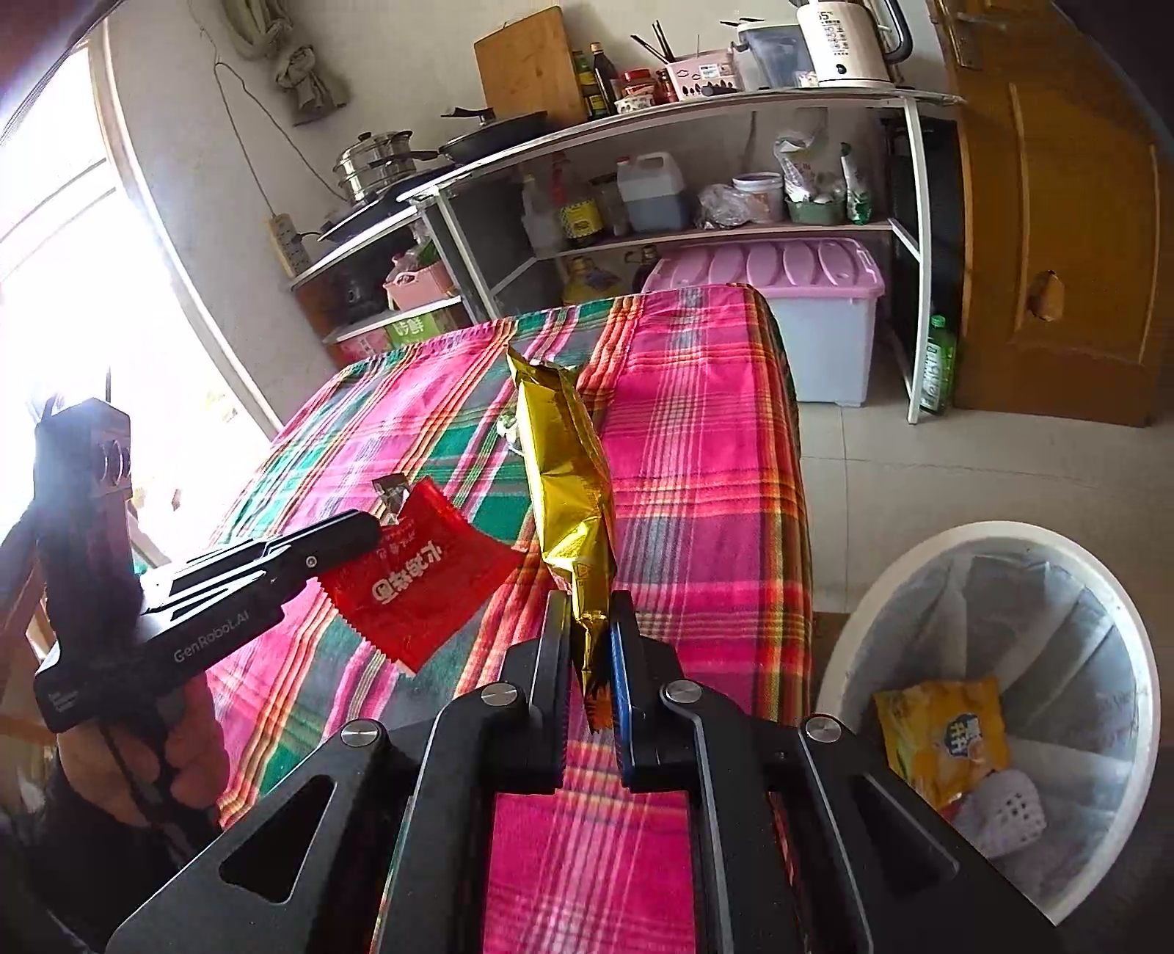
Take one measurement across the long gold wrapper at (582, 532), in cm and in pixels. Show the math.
Real span: about 2.1 cm
Endpoints: (539, 541), (614, 527)
Apparent span = sqrt((614 - 539)^2 + (541 - 527)^2) = 76 px
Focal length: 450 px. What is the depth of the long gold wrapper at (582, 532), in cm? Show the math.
Distance = focal length * real span / apparent span = 450 * 2.1 / 76 = 12.4 cm
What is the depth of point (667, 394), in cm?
29.1
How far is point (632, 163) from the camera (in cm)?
90.7
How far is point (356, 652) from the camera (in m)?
0.218
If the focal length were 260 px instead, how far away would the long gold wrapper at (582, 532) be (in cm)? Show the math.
Distance = focal length * real span / apparent span = 260 * 2.1 / 76 = 7.2 cm
